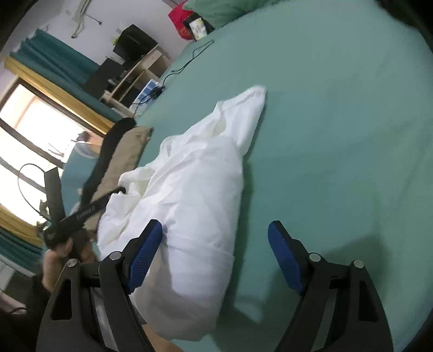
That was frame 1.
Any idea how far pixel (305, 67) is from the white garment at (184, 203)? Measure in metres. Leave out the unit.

0.230

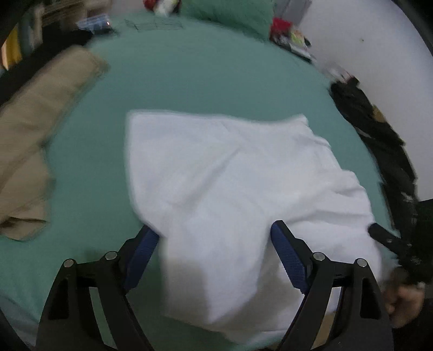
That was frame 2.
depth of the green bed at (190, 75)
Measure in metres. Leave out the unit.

0.232

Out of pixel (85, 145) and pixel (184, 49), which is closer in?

pixel (85, 145)

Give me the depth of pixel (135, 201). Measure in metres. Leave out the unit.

0.109

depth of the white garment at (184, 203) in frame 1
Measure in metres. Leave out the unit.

0.123

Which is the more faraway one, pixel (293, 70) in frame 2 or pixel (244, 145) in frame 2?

pixel (293, 70) in frame 2

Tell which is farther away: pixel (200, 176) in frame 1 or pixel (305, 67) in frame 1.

pixel (305, 67) in frame 1

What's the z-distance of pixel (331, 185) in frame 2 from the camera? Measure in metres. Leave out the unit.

0.148

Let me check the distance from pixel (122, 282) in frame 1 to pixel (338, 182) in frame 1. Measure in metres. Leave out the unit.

0.148

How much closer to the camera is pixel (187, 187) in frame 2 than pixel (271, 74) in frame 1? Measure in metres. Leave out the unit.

0.088

